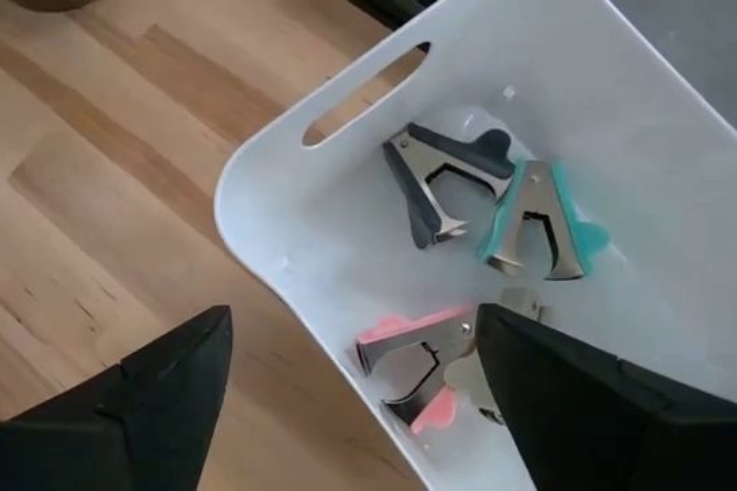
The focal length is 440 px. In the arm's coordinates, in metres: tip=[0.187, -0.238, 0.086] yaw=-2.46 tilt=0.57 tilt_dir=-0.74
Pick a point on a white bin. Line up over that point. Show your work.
White bin: at (539, 68)
Spot straight below the gripper: (362, 326)
Error right in the image ≈ 0.068 m
Error up in the image ≈ 0.095 m
Image right, in the arm's axes = (cos(yaw), sin(yaw)) = (cos(-2.46), sin(-2.46)) = (-0.777, -0.630)
Image up, in the arm's axes = (-sin(yaw), cos(yaw)) = (0.630, -0.777)
Move = error right × image right + error up × image up = 0.068 × (-0.777, -0.630) + 0.095 × (0.630, -0.777) = (0.007, -0.117) m
Target = tip + move = (0.187, -0.238) + (0.007, -0.117) = (0.194, -0.355) m
Length of the move = √(0.007² + (-0.117)²) = 0.117 m
Lined up to begin with (within 0.02 m)? 0.117 ≥ 0.02, so no
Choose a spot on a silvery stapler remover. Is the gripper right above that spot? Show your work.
Silvery stapler remover: at (537, 199)
Spot straight below the gripper: (362, 326)
Error right in the image ≈ 0.073 m
Error up in the image ≈ 0.052 m
Image right, in the arm's axes = (cos(yaw), sin(yaw)) = (cos(-2.46), sin(-2.46)) = (-0.777, -0.630)
Image up, in the arm's axes = (-sin(yaw), cos(yaw)) = (0.630, -0.777)
Move = error right × image right + error up × image up = 0.073 × (-0.777, -0.630) + 0.052 × (0.630, -0.777) = (-0.024, -0.086) m
Target = tip + move = (0.187, -0.238) + (-0.024, -0.086) = (0.163, -0.324) m
Length of the move = √((-0.024)² + (-0.086)²) = 0.089 m
Lined up (within 0.02 m)? 0.089 ≥ 0.02, so no
